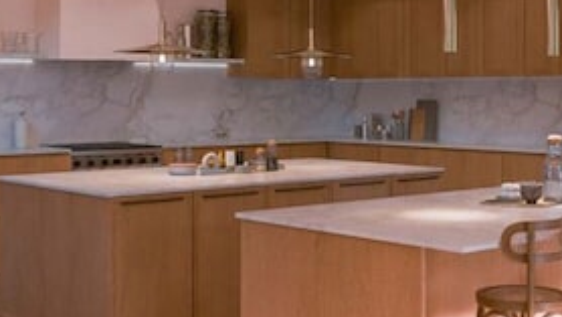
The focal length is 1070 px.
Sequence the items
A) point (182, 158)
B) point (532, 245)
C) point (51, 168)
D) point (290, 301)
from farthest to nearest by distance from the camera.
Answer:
point (51, 168), point (182, 158), point (290, 301), point (532, 245)

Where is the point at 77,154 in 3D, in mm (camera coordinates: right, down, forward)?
(-1474, -30, 7917)

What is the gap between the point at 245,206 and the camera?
19.5ft

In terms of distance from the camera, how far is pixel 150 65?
899 centimetres

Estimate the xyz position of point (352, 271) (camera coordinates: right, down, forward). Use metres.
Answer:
(0.26, 0.41, 3.93)

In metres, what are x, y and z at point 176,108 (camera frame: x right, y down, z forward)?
(-0.89, -0.43, 9.25)

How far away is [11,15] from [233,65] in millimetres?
2029

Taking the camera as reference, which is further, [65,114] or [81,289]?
[65,114]

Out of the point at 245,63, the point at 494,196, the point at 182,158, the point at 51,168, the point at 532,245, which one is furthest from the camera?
the point at 245,63

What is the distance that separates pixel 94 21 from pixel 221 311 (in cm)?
316

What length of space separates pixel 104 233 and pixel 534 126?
4339mm

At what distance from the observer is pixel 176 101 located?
9.25 meters

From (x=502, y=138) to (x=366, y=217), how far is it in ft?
15.8

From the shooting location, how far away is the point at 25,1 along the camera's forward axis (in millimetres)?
8310

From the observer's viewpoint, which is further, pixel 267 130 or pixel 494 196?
pixel 267 130

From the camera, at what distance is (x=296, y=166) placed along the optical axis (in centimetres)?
685

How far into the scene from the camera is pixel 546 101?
8478 mm

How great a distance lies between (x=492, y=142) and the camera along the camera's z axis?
889 centimetres

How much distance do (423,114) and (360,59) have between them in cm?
73

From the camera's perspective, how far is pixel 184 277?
5719mm

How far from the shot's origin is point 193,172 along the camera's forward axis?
6.11 metres

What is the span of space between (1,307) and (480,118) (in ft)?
14.4
